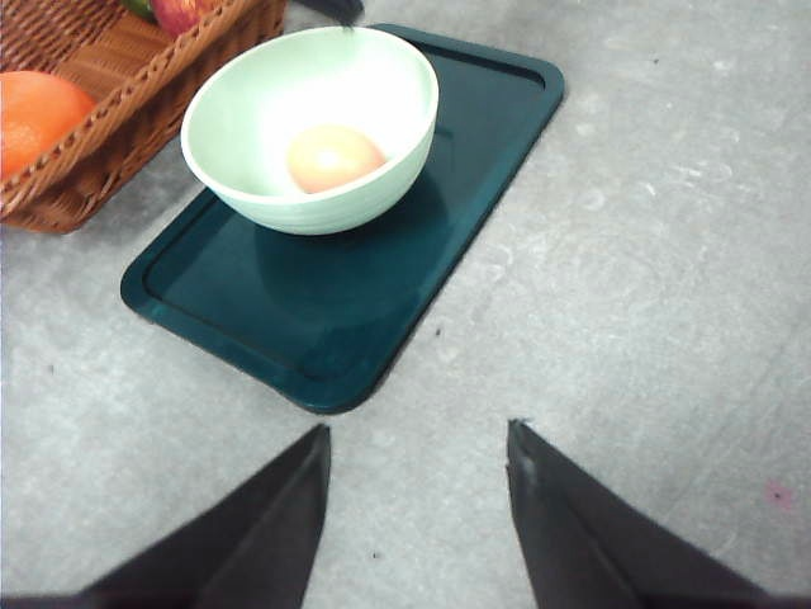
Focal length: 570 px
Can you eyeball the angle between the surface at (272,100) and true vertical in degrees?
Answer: 30
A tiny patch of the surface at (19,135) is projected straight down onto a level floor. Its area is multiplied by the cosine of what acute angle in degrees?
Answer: 38
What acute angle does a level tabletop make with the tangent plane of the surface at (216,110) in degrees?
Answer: 64
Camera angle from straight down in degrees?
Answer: 32
